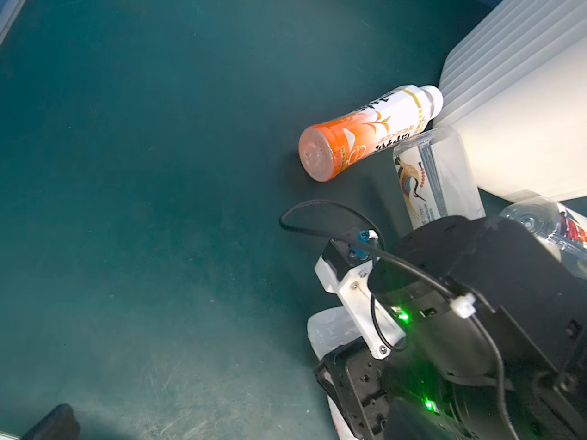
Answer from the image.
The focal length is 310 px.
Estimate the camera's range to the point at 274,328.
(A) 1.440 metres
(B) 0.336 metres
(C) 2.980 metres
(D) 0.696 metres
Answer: B
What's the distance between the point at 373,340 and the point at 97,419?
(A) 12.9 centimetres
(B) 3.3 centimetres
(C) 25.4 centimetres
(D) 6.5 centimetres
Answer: C
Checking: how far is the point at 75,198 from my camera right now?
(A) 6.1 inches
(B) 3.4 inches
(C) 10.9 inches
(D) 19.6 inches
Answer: C
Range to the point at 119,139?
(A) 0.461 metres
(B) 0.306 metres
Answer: B
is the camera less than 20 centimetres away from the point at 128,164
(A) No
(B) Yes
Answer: A
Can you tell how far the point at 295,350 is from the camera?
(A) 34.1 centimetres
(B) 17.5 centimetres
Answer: A
